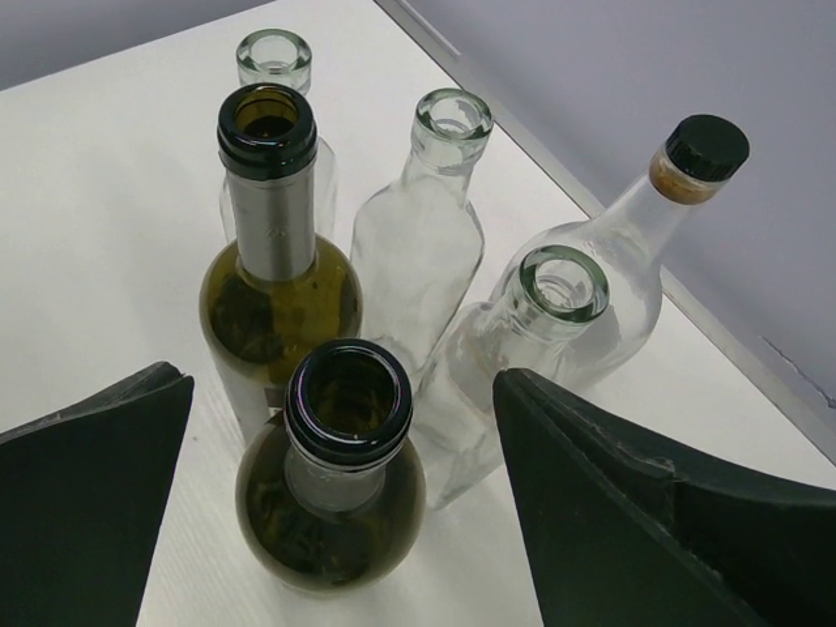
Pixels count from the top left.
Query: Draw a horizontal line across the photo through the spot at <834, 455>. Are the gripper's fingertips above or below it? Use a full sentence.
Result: In the photo, the gripper's fingertips are above the spot at <834, 455>.
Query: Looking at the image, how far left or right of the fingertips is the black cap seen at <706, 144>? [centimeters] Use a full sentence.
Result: For the fingers to line up with the black cap seen at <706, 144>, the hand should shift 14.1cm right.
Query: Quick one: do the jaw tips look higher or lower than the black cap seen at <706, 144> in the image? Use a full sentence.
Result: In the image, the jaw tips appear lower than the black cap seen at <706, 144>.
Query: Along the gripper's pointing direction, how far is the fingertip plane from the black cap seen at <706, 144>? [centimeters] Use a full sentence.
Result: For the fingertips to be even with the black cap seen at <706, 144>, the arm must advance 10.8cm.
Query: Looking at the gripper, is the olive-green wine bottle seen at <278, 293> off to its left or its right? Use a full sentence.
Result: To grasp the olive-green wine bottle seen at <278, 293>, the jaws have to slide left.
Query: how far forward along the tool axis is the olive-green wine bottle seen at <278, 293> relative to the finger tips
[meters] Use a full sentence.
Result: Looking down the gripper's axis, the fingertips are behind the olive-green wine bottle seen at <278, 293> by 0.063m.
